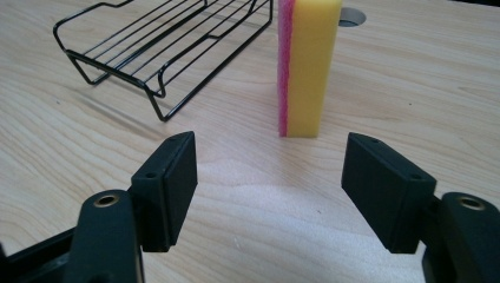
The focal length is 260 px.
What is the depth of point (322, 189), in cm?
18.0
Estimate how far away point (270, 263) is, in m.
0.154
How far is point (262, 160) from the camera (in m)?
0.198
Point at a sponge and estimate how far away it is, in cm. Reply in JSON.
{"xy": [308, 17], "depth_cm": 12.9}
